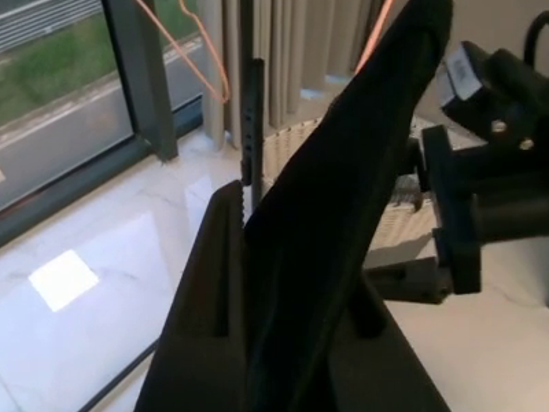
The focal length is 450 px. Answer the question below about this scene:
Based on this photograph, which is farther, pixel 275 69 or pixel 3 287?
pixel 275 69

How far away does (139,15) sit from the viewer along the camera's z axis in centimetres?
136.3

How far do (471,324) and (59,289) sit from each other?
1.26 m

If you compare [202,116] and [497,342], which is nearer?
[497,342]

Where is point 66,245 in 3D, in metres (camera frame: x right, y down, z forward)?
(-0.699, 0.132, 1.430)

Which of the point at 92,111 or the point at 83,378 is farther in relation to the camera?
the point at 92,111

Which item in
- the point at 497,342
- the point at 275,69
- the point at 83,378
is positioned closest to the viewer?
the point at 83,378

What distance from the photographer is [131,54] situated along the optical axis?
1471 mm

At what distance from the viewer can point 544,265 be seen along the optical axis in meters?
1.60

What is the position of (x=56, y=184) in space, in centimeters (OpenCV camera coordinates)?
(-79.0, -7.6, 154.5)

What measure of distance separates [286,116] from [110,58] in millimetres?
783

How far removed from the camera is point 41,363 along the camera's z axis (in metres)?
1.16

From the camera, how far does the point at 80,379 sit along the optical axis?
1.15 meters

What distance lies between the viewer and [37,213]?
4.845ft

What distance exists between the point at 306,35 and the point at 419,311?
47.67 inches

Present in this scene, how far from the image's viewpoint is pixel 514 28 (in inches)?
66.90

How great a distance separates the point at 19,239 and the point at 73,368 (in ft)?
1.73

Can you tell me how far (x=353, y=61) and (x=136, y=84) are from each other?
105.5 cm

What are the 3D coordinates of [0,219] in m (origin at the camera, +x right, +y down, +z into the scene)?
(-0.929, 0.044, 1.419)

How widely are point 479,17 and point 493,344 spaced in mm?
1163

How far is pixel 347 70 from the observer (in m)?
2.17

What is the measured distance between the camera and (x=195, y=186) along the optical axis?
165.7cm

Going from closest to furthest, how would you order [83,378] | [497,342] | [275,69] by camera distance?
[83,378]
[497,342]
[275,69]
